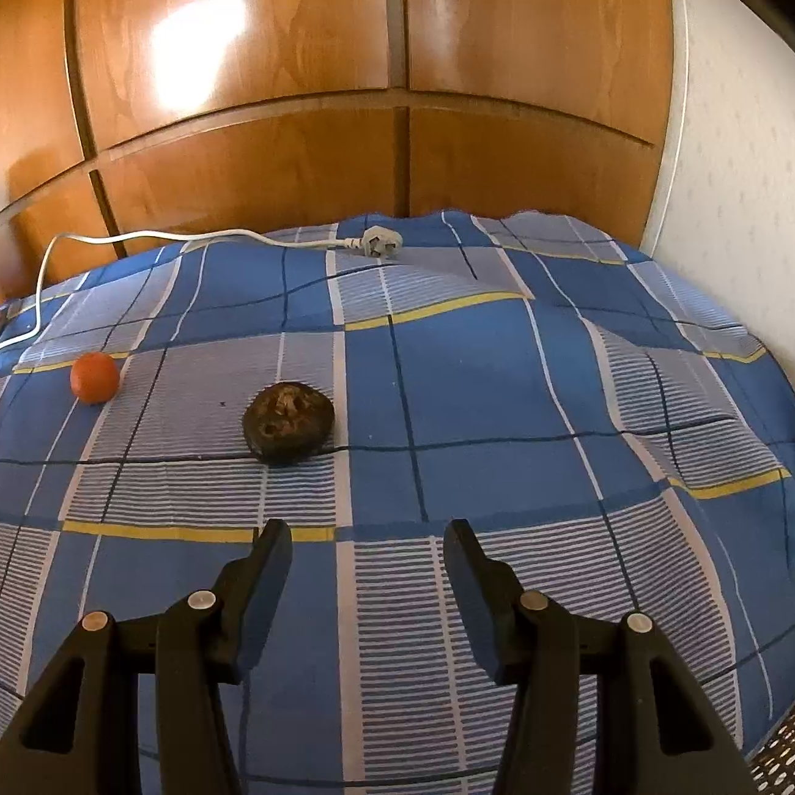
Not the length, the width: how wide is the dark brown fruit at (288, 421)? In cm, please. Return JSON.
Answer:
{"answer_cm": 4.3}
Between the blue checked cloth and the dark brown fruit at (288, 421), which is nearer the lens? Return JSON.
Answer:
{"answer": "dark brown fruit"}
